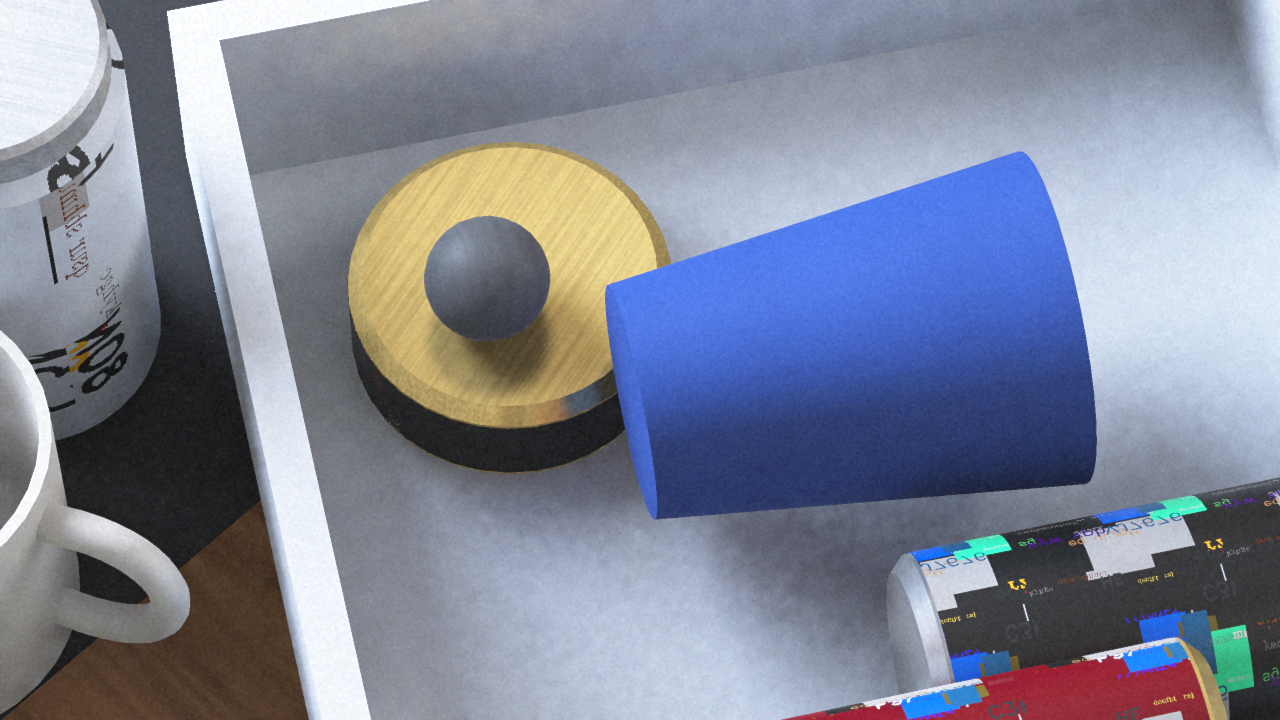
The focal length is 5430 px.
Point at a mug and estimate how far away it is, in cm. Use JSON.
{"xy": [52, 544], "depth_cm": 134.6}
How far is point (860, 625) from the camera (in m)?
1.41
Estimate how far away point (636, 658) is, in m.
1.41
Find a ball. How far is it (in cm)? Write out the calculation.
Pixel: (487, 278)
Endpoints: (424, 279), (549, 279)
Size in the image = 549 - 424 = 125 px
Actual size ≈ 3.2 cm
Distance = focal length · actual size / size in the image = 5430 · 3.2 / 125 = 139.0 cm
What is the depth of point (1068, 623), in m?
1.34
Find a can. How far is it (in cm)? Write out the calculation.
Pixel: (529, 373)
Endpoints: (455, 464), (541, 144)
Size in the image = √((541 - 455)² + (464 - 144)²) = 331 px
Actual size ≈ 8.8 cm
Distance = focal length · actual size / size in the image = 5430 · 8.8 / 331 = 144.4 cm
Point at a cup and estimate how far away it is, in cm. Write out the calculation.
Pixel: (862, 355)
Endpoints: (620, 403), (1080, 311)
Size in the image = √((1080 - 620)² + (403 - 311)²) = 469 px
Actual size ≈ 12.2 cm
Distance = focal length · actual size / size in the image = 5430 · 12.2 / 469 = 141.2 cm
